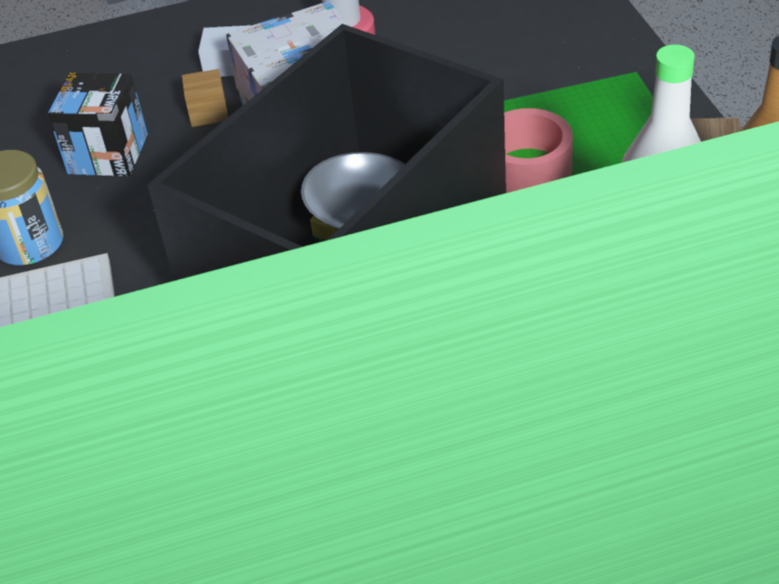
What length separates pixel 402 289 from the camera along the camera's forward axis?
2.289 ft

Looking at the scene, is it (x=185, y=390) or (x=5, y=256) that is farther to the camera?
(x=5, y=256)

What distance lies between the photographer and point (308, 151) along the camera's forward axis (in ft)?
4.610

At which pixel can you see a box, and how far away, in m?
(98, 123), 1.451 m

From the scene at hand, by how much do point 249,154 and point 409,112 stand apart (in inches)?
7.29

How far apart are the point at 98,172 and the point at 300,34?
0.918 feet

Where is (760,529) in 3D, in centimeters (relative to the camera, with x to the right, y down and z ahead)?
(27.7, 17.7, 98.2)

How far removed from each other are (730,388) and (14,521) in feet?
1.473

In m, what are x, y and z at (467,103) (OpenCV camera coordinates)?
(0.079, -0.191, 1.330)

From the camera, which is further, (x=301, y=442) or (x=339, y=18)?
(x=339, y=18)

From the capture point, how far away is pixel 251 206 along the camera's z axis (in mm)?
1357

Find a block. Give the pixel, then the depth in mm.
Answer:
(204, 97), 1532 mm

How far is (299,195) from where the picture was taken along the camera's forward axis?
4.669 feet

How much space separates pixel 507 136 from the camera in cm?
146.0

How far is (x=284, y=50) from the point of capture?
1488mm

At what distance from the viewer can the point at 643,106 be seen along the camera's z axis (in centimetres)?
151.4

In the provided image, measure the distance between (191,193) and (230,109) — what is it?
334 mm

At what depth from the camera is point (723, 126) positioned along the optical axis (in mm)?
1387

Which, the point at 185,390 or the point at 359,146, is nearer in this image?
the point at 185,390
